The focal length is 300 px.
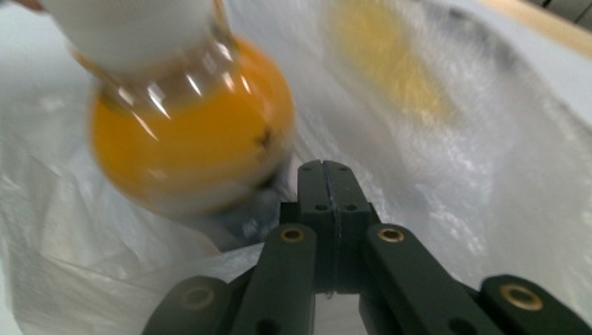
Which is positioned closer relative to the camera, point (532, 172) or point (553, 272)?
point (553, 272)

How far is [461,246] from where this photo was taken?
0.185 metres

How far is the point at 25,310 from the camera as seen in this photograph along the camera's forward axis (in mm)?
177

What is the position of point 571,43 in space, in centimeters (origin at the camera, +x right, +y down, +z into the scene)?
(25.7, -11.5, 28.1)

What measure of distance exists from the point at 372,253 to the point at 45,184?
25.9 cm

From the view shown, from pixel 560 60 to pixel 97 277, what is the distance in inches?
15.62

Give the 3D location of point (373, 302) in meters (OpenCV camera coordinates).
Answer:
(0.018, 0.031, 0.070)

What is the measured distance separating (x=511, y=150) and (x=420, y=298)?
0.221m

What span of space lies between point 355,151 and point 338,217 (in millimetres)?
152

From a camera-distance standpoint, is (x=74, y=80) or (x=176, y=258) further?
(x=74, y=80)

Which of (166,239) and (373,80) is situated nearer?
(166,239)

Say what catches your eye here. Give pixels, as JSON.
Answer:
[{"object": "bag film", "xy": [432, 182]}, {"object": "orange bottle", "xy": [189, 140]}]

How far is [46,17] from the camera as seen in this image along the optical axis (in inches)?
13.65

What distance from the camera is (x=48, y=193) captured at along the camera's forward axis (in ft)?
0.727

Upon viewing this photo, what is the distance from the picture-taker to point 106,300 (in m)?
0.181

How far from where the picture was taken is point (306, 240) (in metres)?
0.069

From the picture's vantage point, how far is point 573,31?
0.978 feet

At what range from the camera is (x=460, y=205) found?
0.199 metres
